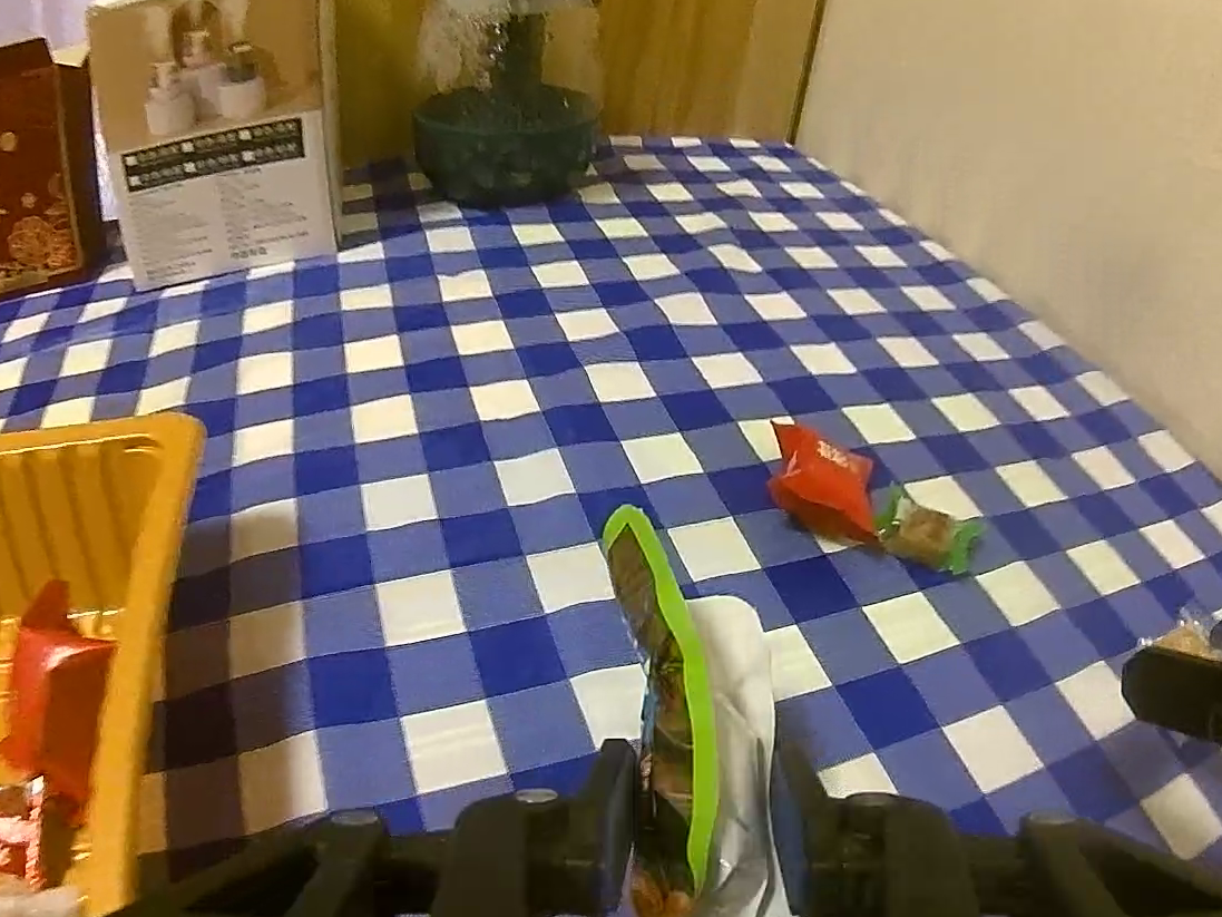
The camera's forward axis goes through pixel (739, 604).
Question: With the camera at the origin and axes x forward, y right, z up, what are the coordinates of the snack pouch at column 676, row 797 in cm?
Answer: 13.6, -0.5, -4.0

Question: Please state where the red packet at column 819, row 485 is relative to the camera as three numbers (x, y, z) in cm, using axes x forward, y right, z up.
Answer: 30.3, 4.1, 2.7

